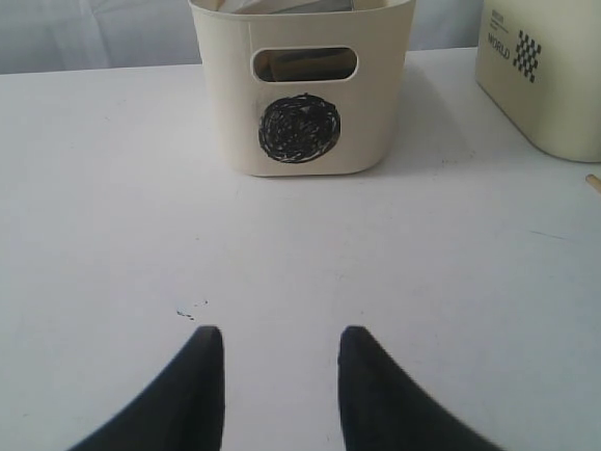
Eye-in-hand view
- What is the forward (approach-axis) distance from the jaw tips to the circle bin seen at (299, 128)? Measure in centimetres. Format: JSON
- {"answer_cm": 31.6}
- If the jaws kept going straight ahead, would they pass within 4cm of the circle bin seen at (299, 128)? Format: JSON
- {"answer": true}
